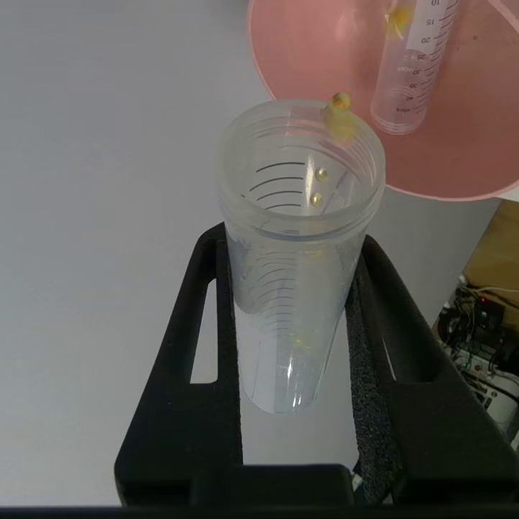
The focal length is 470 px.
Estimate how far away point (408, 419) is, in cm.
7.1
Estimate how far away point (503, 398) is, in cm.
223.4
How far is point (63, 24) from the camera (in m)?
0.241
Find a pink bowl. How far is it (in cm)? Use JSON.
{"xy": [478, 146], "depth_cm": 24.3}
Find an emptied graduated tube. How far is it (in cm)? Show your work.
Position in the image: (398, 110)
Edge pixels: (382, 57), (437, 70)
Span in pixels = √((437 − 382)² + (70 − 57)²) = 57 px
Physical span ≈ 2.8 cm
Distance from the camera = focal length × physical span ÷ span in pixels = 470 × 2.8 ÷ 57 = 23.1 cm
